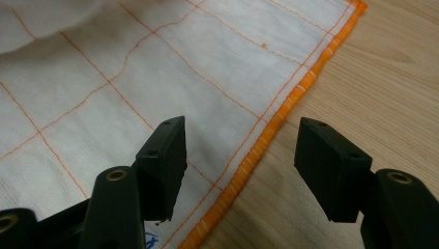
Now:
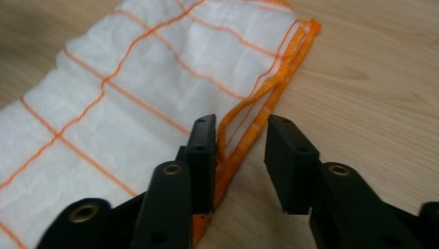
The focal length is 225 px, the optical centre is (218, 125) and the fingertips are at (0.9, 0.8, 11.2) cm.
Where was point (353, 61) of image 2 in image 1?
[398, 44]
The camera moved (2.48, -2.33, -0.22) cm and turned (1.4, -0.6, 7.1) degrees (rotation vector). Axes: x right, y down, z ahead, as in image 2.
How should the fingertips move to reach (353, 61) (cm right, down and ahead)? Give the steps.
Same point in image 1: (398, 44)
Lens distortion: small
Corrected for the turn = (398, 44) rotated by (-1.4, 0.6, -7.1) degrees = (389, 28)
Disparity in x = 389 - 353 = 36 px
Pixels from centre = 389 - 218 = 171 px
Depth = (focal length * move right - pixels from centre * move ahead) / disparity = (225 * 2.48 - 171 * (-0.22)) / 36 = (558 - (-37.62)) / 36 = 595.62 / 36 = 16.5 cm
Right of the camera = (x - centre x) * depth / focal length = (353 - 218) * 16.5 / 225 = 9.9 cm
Down from the camera = (y - centre y) * depth / focal length = (61 - 125) * 16.5 / 225 = -4.7 cm
Offset = (right, down, depth) - fingertips = (9.9, -4.7, 16.5) - (0.9, 0.8, 11.2) = (9.0, -5.5, 5.3) cm
Between the fingers? no
